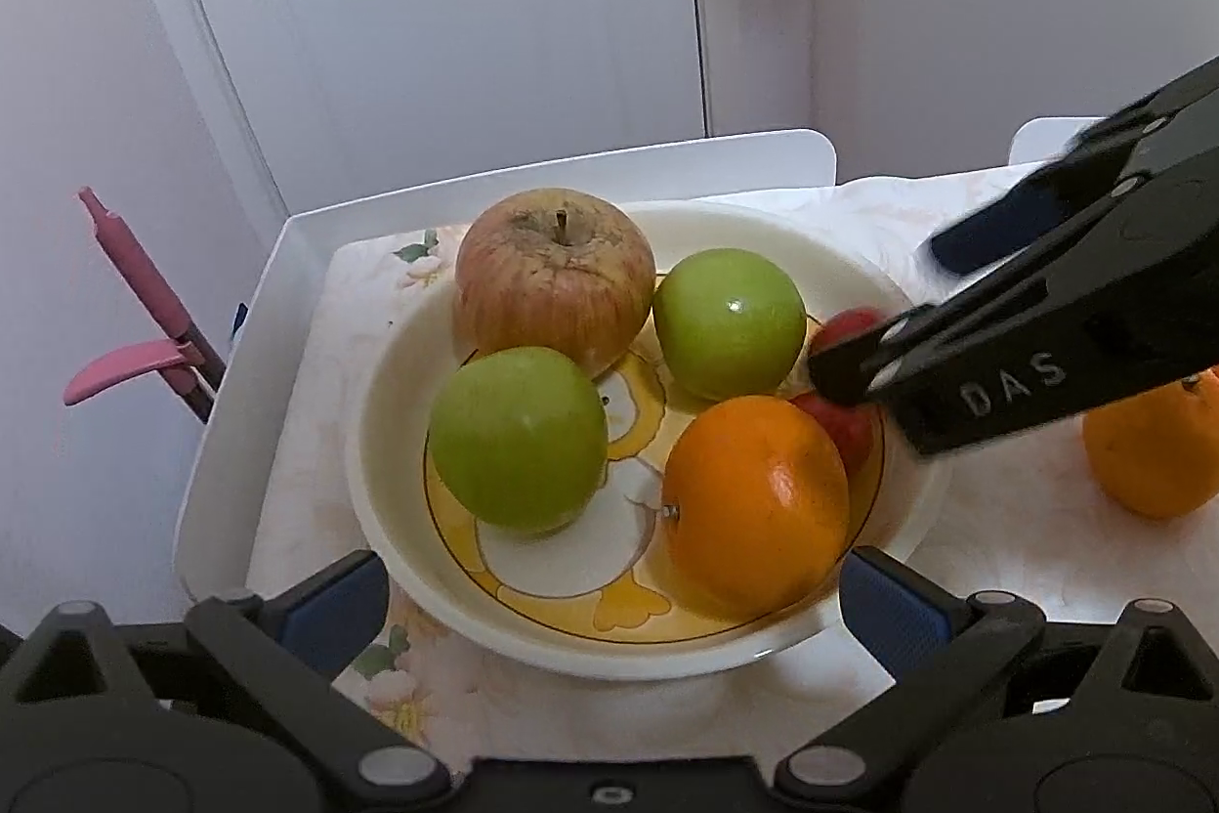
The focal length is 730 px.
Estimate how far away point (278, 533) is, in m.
0.237
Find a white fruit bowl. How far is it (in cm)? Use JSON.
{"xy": [608, 618], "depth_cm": 20.9}
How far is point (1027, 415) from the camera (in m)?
0.114
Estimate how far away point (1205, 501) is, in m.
0.186
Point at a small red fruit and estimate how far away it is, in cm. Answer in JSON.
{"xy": [852, 427], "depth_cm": 21.5}
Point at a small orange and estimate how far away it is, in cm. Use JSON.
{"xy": [754, 493], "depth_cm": 17.4}
